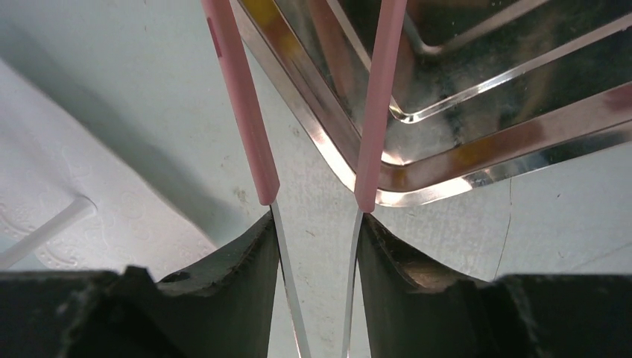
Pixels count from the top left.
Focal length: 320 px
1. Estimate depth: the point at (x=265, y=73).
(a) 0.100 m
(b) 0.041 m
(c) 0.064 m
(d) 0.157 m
(d) 0.157 m
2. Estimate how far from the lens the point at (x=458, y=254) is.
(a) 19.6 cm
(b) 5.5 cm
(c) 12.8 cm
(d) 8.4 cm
(a) 19.6 cm
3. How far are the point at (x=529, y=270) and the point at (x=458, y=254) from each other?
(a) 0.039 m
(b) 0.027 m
(a) 0.039 m
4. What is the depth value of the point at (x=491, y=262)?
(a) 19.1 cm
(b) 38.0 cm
(a) 19.1 cm
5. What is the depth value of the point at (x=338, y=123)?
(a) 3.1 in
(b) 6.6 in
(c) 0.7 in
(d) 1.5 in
(b) 6.6 in
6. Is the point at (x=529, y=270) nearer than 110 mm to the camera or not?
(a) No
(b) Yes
(a) No
